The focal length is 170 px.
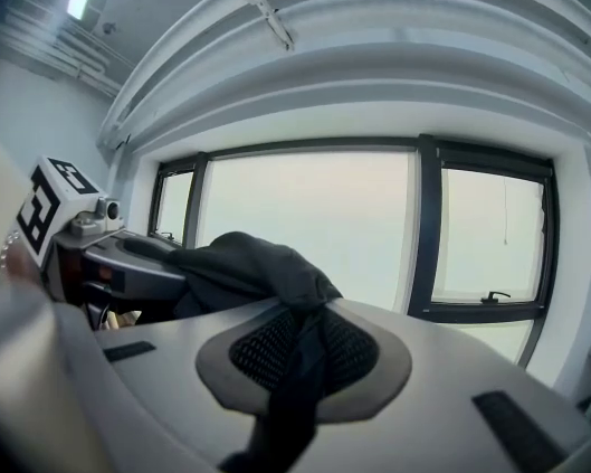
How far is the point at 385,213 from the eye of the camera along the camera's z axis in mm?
796

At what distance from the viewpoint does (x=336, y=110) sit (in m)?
0.59

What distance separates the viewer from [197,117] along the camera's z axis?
97.9cm

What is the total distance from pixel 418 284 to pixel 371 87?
89.7 centimetres

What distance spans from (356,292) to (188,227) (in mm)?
1362

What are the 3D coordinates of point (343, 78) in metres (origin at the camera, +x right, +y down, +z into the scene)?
(0.200, -0.707, 0.550)

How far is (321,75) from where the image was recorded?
0.59 meters

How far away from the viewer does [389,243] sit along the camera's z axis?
2.598 feet

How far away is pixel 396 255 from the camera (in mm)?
777

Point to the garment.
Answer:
(248,271)

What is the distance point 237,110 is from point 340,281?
44.76 inches

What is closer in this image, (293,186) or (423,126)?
(423,126)

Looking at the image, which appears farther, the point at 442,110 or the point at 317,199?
the point at 317,199

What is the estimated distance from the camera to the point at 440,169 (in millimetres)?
587

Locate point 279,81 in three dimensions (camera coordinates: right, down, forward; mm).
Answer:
(-106, -815, 684)

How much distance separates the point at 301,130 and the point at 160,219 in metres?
1.90

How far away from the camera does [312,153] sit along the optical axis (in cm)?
96.3

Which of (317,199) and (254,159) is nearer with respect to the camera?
(317,199)
